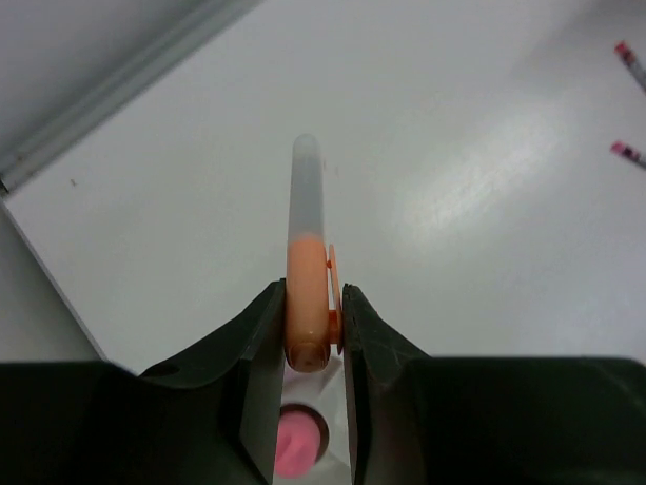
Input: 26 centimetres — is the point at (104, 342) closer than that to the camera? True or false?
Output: False
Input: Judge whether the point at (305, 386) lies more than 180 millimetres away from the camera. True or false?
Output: True
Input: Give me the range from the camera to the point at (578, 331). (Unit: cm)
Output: About 45.2 centimetres
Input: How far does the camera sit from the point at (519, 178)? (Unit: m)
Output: About 0.470 metres
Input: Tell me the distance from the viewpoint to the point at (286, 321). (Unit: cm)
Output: About 13.1 centimetres
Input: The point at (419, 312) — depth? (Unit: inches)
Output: About 18.5 inches
